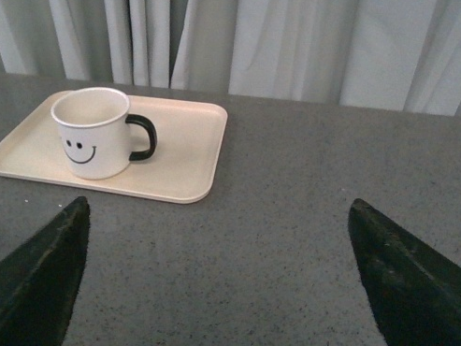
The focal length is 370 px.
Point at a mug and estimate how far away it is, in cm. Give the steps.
Pixel: (105, 145)
Edge pixels: (92, 87), (119, 171)
Size in pixels = √((119 - 92)² + (171 - 87)²) = 88 px
Real size ≈ 11.7 cm
Depth = focal length × real size / size in pixels = 370 × 11.7 / 88 = 49.2 cm
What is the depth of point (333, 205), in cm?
44.0
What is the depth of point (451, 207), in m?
0.435
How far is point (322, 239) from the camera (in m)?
0.396
